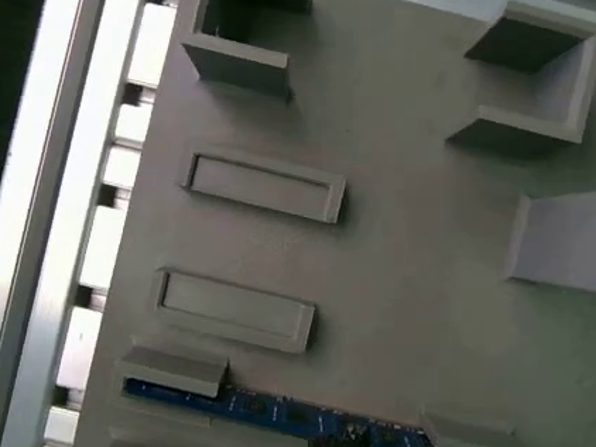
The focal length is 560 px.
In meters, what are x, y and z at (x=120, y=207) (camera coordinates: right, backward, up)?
(-0.068, -0.216, 0.006)

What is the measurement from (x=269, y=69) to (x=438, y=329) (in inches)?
4.40

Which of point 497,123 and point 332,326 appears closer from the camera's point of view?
point 497,123

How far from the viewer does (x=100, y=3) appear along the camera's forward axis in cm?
21.6

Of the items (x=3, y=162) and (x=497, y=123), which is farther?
(x=3, y=162)

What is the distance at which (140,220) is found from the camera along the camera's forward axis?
0.207 meters

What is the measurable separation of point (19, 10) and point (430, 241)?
1.067 meters

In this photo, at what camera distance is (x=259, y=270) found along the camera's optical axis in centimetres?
20.7

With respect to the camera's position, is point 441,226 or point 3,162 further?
point 3,162

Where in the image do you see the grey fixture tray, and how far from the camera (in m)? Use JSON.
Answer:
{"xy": [417, 275], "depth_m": 0.208}

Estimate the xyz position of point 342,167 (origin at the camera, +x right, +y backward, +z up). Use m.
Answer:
(0.016, -0.208, 0.021)

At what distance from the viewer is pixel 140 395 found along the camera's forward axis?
18.0cm

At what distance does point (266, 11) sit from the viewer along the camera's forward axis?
0.208 m

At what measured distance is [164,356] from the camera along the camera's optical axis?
0.656 feet

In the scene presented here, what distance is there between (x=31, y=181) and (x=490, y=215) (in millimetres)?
173

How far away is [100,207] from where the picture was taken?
213 mm

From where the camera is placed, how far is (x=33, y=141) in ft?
0.698

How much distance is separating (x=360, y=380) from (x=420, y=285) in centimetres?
4.2
